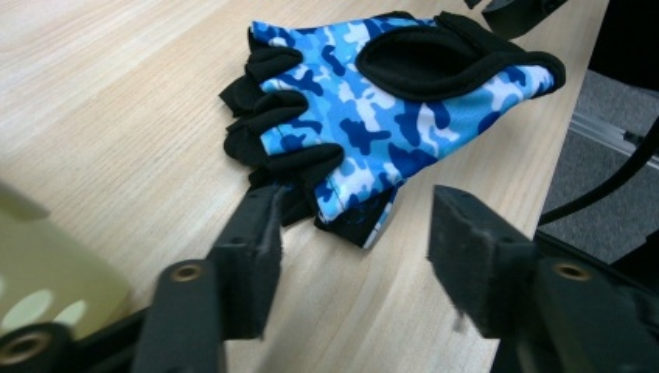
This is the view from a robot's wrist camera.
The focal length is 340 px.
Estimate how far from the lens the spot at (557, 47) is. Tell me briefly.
Looking through the camera, the spot at (557, 47) is about 8.1 in away.
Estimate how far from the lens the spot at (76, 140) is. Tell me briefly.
Looking through the camera, the spot at (76, 140) is about 5.4 in away.
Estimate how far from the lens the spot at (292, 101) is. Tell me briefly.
Looking through the camera, the spot at (292, 101) is about 5.1 in away.
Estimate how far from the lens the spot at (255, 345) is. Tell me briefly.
Looking through the camera, the spot at (255, 345) is about 4.3 in away.
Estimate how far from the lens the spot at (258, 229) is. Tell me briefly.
Looking through the camera, the spot at (258, 229) is about 3.0 in away.
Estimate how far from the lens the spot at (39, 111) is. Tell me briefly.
Looking through the camera, the spot at (39, 111) is about 5.5 in away.
